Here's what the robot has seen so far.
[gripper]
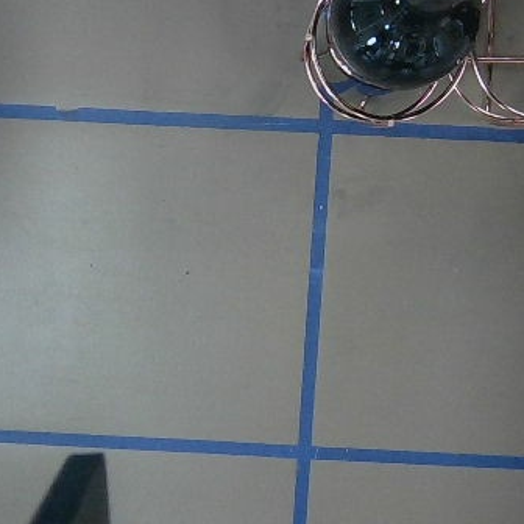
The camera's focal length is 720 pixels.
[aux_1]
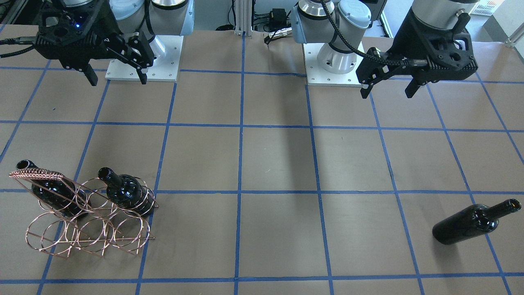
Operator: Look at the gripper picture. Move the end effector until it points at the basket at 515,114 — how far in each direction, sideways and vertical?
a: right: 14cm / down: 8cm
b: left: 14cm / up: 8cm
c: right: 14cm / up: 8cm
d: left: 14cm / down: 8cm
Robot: c
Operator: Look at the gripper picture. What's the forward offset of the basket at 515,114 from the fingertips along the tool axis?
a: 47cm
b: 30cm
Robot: b
